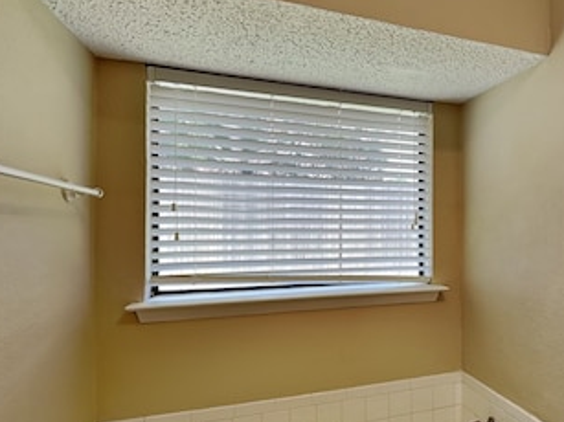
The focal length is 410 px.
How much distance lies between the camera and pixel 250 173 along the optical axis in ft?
5.77

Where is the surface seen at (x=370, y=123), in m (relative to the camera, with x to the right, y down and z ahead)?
(0.41, -0.37, 1.83)

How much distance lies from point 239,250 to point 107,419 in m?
0.74

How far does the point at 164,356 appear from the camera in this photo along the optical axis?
1.60 m

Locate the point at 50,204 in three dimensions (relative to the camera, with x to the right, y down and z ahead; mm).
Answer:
(-575, 3, 1306)

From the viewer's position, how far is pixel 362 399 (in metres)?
1.63

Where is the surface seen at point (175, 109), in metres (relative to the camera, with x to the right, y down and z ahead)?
(-0.35, -0.35, 1.74)

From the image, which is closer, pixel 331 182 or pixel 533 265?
pixel 533 265

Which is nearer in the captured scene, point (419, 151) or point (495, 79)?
point (495, 79)

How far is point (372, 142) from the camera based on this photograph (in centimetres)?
182

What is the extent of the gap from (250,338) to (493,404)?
99 cm

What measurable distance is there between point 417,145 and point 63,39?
1.27 meters

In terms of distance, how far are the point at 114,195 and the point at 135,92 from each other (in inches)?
14.6

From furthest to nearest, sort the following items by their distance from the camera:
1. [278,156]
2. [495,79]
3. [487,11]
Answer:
[278,156]
[495,79]
[487,11]

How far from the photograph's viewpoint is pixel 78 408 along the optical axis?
1.42 m

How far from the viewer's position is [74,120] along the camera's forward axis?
1494 mm

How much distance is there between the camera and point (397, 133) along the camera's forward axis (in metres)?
1.84

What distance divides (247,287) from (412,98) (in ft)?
3.51

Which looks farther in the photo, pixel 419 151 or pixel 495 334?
pixel 419 151

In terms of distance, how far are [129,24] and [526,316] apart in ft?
5.03

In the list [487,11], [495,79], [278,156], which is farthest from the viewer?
[278,156]

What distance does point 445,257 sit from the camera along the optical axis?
5.77 ft

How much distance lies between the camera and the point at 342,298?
166 centimetres
